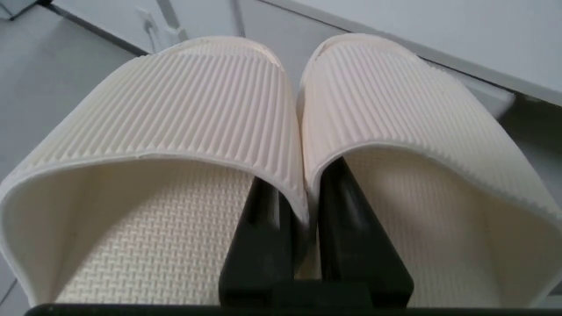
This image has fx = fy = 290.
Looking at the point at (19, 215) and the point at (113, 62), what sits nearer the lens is the point at (19, 215).
